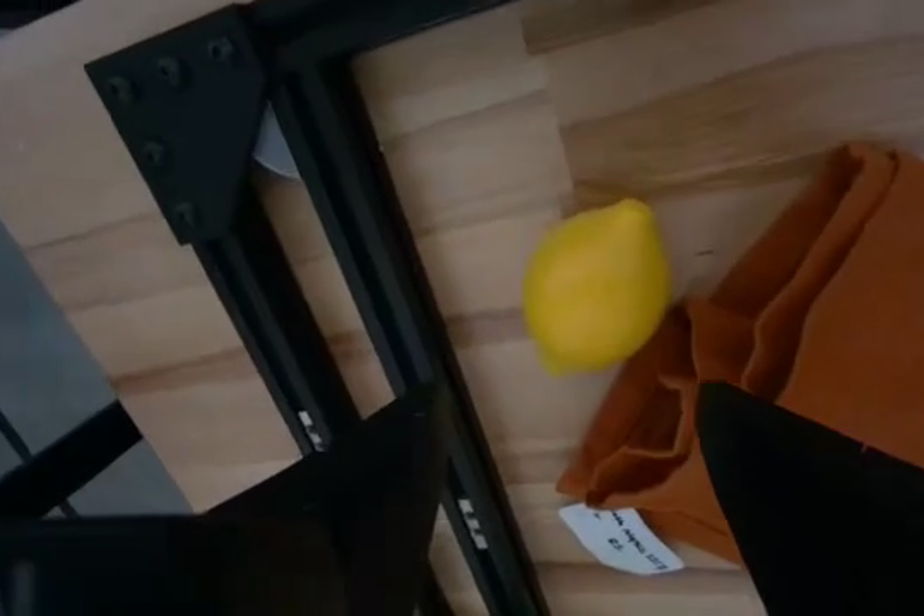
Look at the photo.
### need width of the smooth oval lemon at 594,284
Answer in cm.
Maybe 4.3 cm.

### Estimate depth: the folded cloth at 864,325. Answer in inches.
Its depth is about 6.1 in.

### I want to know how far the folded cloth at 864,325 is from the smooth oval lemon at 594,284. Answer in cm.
Looks like 7.9 cm.

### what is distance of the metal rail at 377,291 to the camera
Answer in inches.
Looks like 7.4 in.

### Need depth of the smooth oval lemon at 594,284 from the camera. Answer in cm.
The depth is 14.8 cm.

